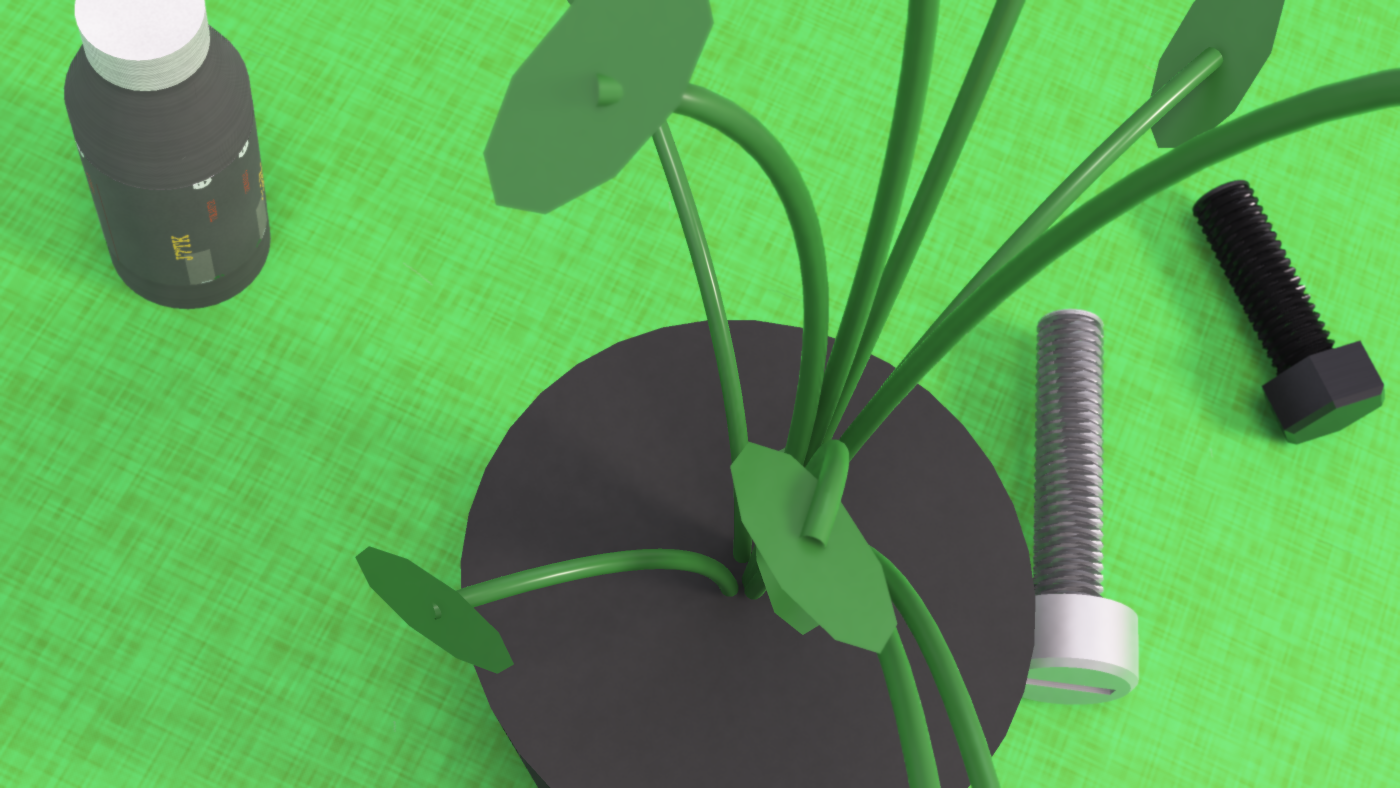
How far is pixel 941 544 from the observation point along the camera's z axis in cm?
42.0

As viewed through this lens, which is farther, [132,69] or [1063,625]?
[1063,625]

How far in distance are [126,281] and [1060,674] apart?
0.284 meters

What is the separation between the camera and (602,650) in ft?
1.308

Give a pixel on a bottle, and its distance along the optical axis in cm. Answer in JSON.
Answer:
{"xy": [169, 149], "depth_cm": 46.9}

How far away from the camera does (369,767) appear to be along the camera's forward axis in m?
0.495

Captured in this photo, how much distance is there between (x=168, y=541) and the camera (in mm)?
513

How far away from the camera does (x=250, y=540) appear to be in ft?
1.694

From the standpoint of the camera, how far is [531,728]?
39.0 cm

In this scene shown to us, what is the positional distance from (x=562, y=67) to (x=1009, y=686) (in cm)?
22.8

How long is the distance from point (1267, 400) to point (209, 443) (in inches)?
12.30

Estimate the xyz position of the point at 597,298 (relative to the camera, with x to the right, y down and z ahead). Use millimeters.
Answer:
(-31, -29, 562)

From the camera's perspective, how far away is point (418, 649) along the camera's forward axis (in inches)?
20.08

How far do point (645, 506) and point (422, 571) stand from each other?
87 mm

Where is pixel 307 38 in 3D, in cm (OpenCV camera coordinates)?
(-12.2, -11.1, 58.5)

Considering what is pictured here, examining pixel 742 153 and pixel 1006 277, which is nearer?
pixel 1006 277

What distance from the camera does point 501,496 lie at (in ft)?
1.345

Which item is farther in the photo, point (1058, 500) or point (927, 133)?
point (927, 133)
